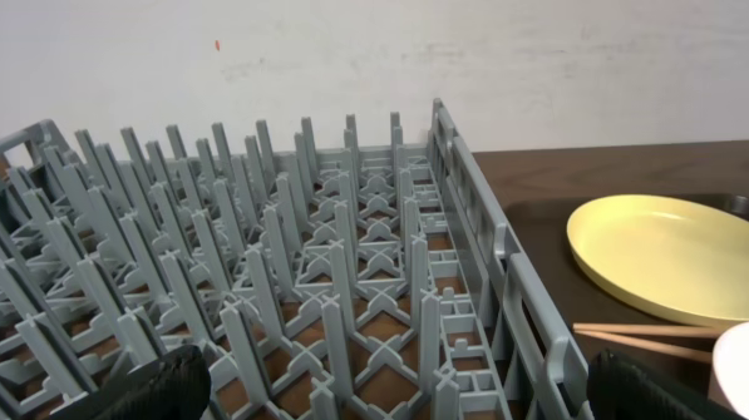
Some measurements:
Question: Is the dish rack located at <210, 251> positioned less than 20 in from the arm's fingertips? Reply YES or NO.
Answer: YES.

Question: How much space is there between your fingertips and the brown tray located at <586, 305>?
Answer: 11.2 in, roughly.

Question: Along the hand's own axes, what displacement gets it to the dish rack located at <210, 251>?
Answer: The gripper should go 5.8 in left, 3.5 in down and 8.4 in forward.

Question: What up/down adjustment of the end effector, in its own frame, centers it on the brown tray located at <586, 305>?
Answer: It's 5.1 in down in the gripper's frame.

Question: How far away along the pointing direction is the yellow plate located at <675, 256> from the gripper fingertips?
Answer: Around 10.1 in to go.

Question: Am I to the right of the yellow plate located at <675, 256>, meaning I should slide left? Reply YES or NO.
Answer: NO.

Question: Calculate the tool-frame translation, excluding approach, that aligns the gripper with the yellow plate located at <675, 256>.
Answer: You'd move 10.3 in right and 4.6 in down.

